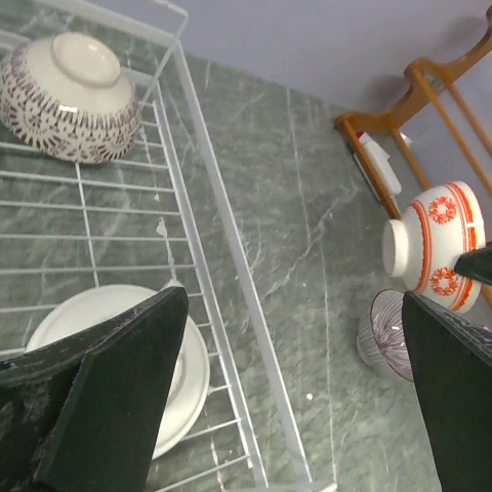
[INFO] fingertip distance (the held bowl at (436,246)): 7.4 inches
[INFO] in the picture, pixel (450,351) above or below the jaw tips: below
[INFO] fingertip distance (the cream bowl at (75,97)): 10.3 inches
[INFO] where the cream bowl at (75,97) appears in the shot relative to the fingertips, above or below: above
